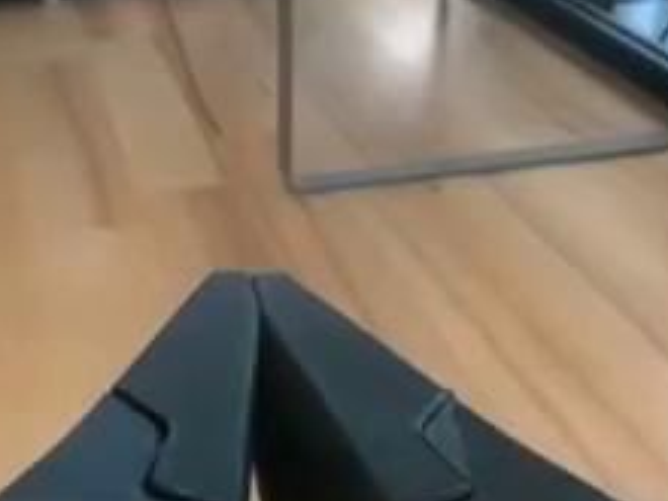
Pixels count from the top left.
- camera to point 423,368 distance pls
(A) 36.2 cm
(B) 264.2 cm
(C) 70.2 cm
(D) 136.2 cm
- A
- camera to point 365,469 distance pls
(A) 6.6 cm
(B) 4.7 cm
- A
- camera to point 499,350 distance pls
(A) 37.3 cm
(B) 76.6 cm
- A
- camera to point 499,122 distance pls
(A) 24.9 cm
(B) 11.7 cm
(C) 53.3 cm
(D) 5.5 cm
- C
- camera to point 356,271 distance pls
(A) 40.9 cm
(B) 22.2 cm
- A
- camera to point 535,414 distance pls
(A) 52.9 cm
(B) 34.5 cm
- B
